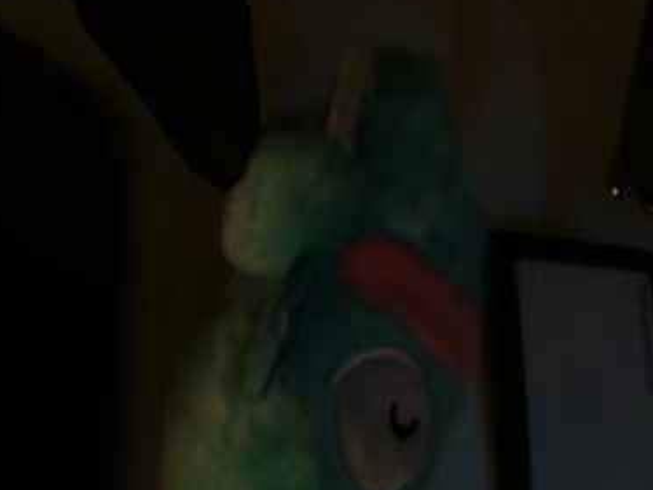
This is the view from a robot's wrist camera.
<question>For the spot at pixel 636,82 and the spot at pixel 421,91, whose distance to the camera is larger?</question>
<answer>the spot at pixel 421,91</answer>
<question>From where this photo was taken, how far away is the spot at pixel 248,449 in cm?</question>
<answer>approx. 9.5 cm</answer>
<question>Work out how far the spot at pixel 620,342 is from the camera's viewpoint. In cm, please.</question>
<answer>approx. 19.9 cm</answer>
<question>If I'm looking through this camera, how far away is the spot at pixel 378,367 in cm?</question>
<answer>approx. 10.7 cm</answer>
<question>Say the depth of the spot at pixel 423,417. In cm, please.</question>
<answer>approx. 11.1 cm</answer>
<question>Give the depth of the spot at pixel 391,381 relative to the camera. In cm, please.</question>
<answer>approx. 10.8 cm</answer>
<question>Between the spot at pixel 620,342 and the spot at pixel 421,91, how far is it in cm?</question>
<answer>approx. 11.9 cm</answer>
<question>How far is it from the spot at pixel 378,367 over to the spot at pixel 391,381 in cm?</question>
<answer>approx. 0.4 cm</answer>
